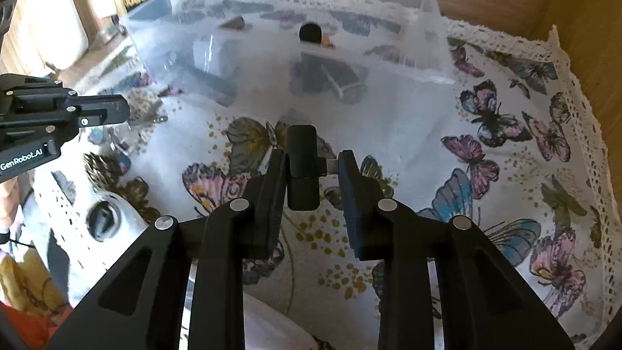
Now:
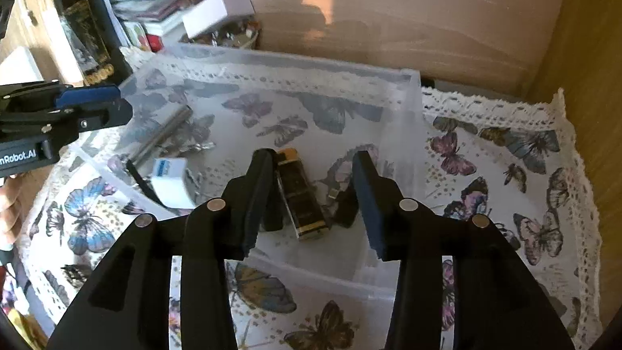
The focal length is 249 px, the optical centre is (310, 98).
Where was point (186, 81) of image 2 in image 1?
[225, 2]
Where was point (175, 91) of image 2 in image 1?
[213, 9]
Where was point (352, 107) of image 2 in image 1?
[376, 21]
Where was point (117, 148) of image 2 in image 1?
[153, 52]
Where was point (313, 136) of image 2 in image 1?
[343, 36]
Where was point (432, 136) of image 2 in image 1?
hidden
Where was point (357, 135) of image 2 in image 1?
[381, 39]
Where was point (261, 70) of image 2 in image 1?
out of view
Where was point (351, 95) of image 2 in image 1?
[374, 15]
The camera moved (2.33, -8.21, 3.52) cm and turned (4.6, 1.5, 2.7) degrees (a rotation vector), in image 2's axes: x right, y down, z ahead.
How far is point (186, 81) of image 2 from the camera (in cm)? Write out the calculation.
In image 1: (225, 2)
Lens distortion: too large to triangulate
Depth ~ 28.8 cm
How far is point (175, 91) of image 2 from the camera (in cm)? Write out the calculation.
In image 1: (213, 9)
Lens distortion: too large to triangulate
Depth ~ 28.1 cm
